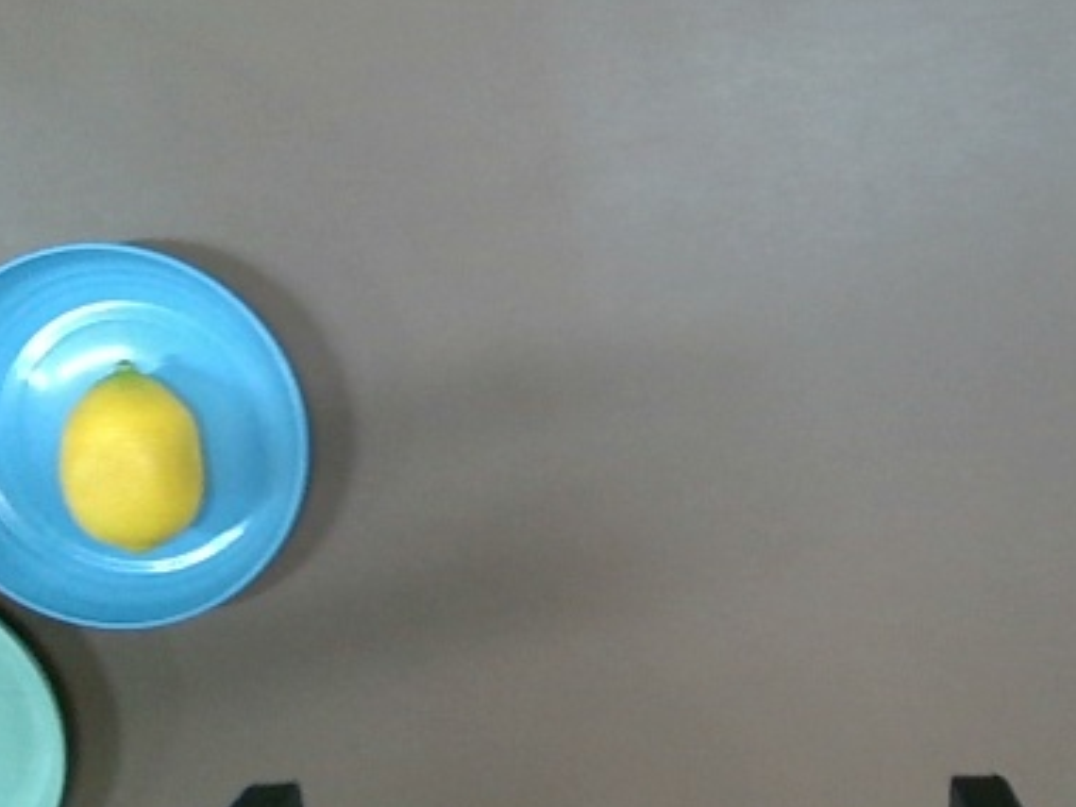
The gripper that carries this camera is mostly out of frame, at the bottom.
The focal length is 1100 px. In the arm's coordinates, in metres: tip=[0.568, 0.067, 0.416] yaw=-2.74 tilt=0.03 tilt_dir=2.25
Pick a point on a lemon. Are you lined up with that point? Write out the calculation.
Lemon: at (131, 457)
Where the gripper would land: (669, 397)
Gap right in the picture ≈ -0.251 m
Gap up in the picture ≈ -0.015 m
Picture right, in the arm's axes = (cos(yaw), sin(yaw)) = (cos(-2.74), sin(-2.74)) = (-0.920, -0.391)
Picture up, in the arm's axes = (-sin(yaw), cos(yaw)) = (0.391, -0.920)
Move = gap right * picture right + gap up * picture up = -0.251 * (-0.920, -0.391) + (-0.015) * (0.391, -0.920) = (0.225, 0.112) m
Goal = tip + move = (0.568, 0.067) + (0.225, 0.112) = (0.793, 0.179) m
Length of the move = sqrt(0.225^2 + 0.112^2) = 0.251 m
Lined up (within 0.02 m)? 0.251 >= 0.02, so no
